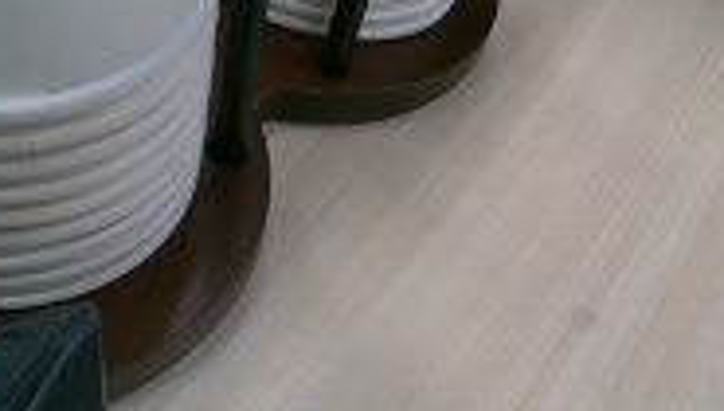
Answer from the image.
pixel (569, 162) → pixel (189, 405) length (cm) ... 12
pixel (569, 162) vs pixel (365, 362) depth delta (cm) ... 5
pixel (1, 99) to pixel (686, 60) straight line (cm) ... 21
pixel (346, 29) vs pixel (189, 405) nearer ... pixel (189, 405)
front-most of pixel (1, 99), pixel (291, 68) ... pixel (1, 99)
